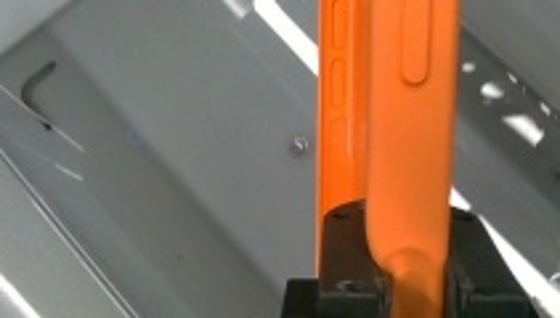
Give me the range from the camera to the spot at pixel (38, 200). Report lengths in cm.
About 22.4 centimetres.

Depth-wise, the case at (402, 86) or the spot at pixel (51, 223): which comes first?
The case at (402, 86) is nearer.

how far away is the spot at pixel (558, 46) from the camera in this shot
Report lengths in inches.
Looks like 8.6 inches.

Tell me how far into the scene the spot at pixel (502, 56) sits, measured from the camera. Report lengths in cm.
Somewhere near 21.9 centimetres.

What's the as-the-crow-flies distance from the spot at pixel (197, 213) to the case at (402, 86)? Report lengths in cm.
I'd say 15.1 centimetres.

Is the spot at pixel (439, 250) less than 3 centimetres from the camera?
no

